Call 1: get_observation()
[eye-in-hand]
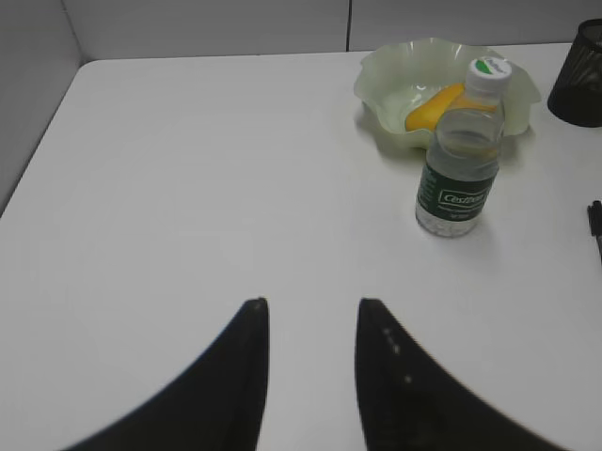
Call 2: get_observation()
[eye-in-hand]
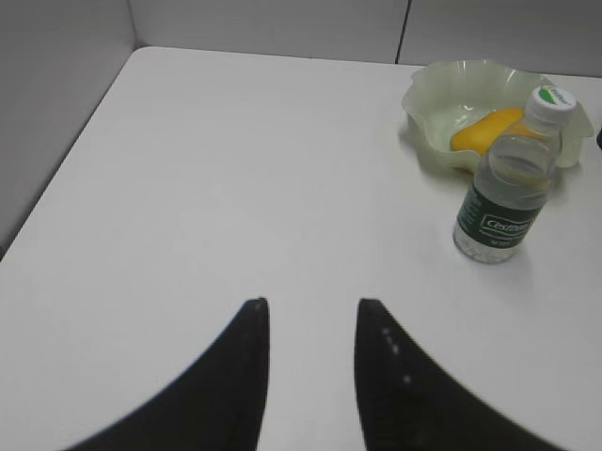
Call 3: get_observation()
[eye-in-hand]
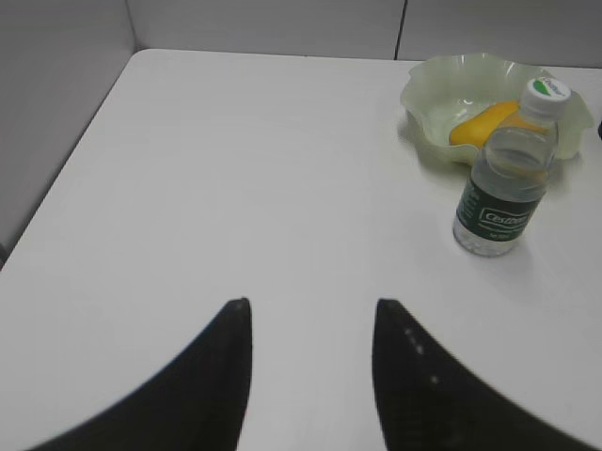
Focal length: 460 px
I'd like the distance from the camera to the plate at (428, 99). 59.3 centimeters.
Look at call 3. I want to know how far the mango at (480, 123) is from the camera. 51.9 centimeters.
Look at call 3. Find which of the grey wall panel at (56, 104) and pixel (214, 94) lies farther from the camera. Pixel (214, 94).
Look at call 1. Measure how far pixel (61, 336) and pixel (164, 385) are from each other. 10.1 centimeters.
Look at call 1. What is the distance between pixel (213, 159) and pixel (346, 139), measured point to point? 16.0 centimeters.
